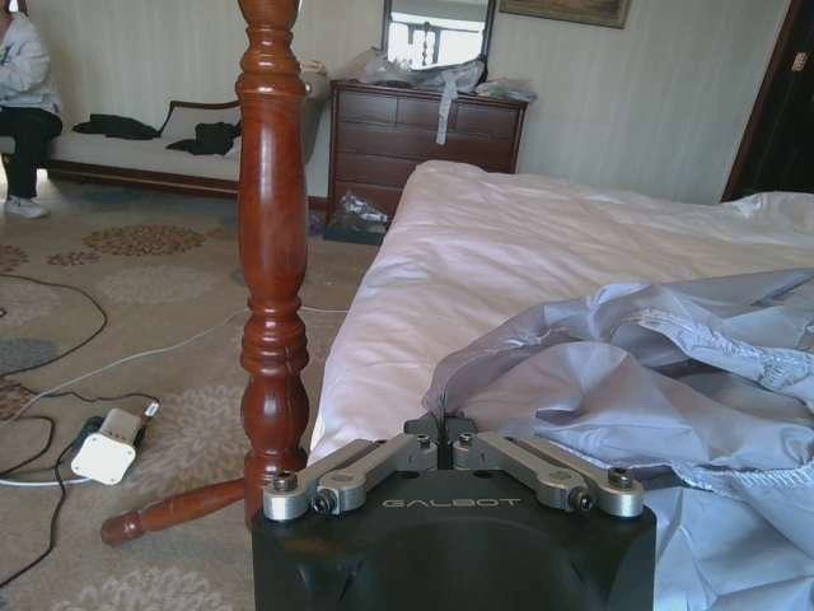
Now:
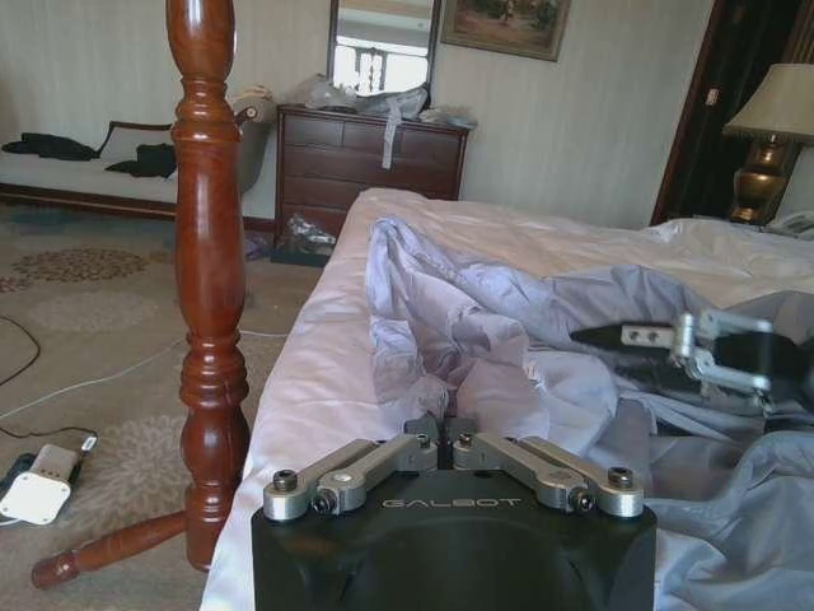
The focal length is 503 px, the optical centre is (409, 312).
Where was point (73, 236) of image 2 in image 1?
[136, 213]
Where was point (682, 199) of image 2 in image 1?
[758, 175]
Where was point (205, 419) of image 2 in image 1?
[265, 387]
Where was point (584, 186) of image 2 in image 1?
[648, 162]
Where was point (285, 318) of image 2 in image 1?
[340, 295]
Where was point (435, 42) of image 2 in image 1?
[493, 12]
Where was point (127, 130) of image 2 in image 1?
[187, 109]
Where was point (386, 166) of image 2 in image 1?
[440, 142]
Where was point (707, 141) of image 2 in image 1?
[791, 111]
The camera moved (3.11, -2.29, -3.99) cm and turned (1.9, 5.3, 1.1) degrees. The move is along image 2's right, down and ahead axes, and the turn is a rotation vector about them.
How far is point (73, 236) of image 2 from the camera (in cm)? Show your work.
Same point in image 1: (136, 213)
Lens distortion: small
Without the rotation = (136, 213) rotated by (-1.9, -5.3, -1.1) degrees = (72, 231)
Disparity in y = 231 - 236 = -5 px, too small to triangulate
Depth by eye ≈ 301.2 cm
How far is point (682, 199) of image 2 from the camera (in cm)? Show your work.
Same point in image 1: (758, 175)
Lens distortion: small
Without the rotation = (758, 175) rotated by (-1.9, -5.3, -1.1) degrees = (688, 194)
Disparity in x = 688 - 682 = 6 px, too small to triangulate
Depth by eye ≈ 365.0 cm
